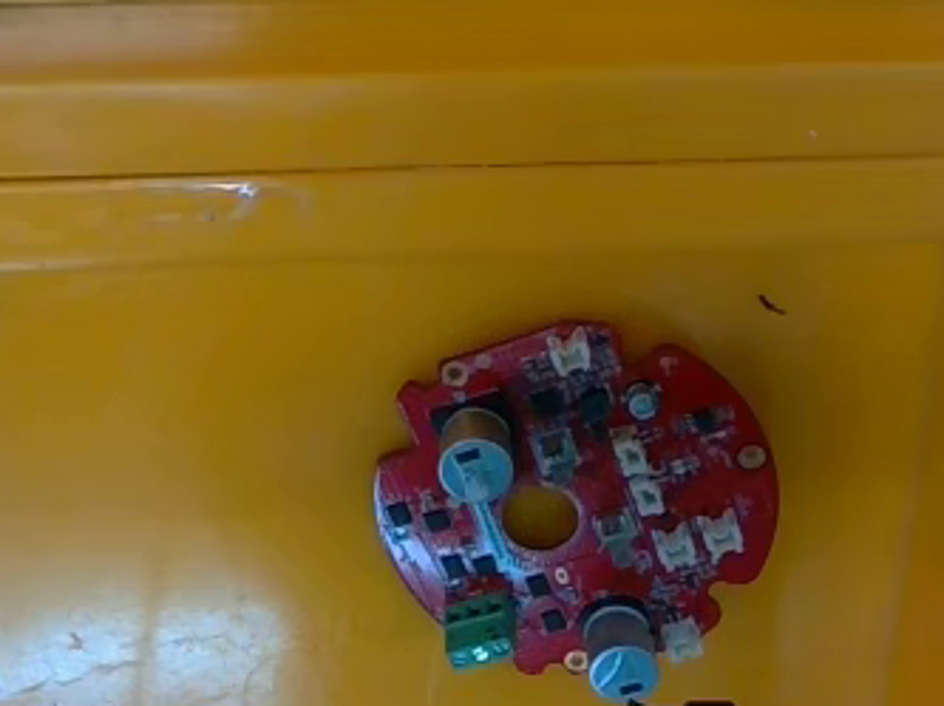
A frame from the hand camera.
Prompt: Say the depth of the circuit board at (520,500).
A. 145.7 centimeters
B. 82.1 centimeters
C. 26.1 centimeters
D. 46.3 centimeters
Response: C. 26.1 centimeters

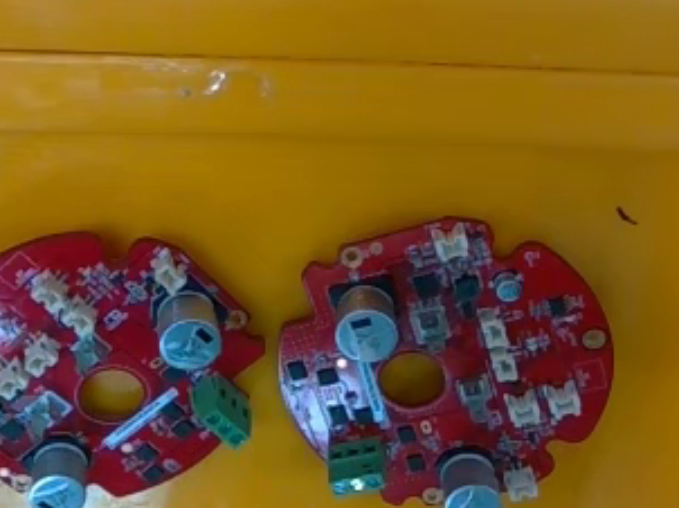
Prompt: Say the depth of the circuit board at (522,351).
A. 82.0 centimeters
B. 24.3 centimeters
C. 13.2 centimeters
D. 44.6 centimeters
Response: B. 24.3 centimeters

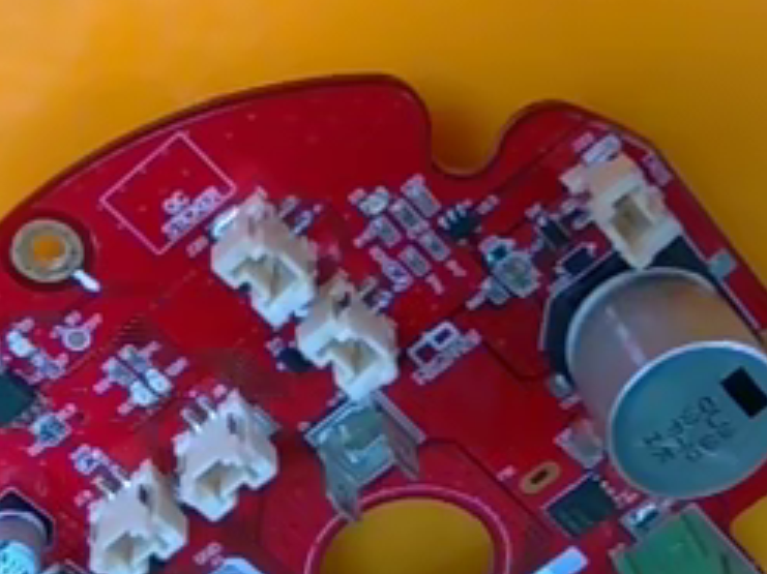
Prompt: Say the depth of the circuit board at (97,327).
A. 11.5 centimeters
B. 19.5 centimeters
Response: A. 11.5 centimeters

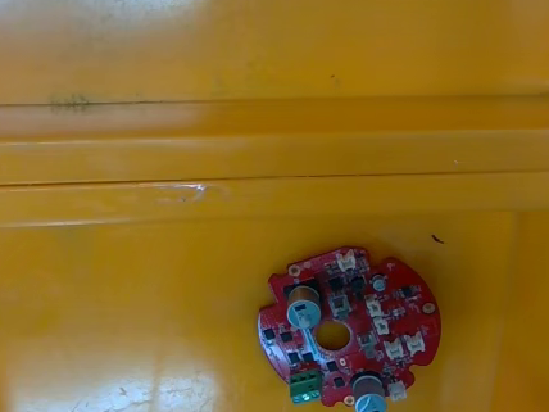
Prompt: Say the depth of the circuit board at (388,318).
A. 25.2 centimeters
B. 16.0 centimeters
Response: A. 25.2 centimeters

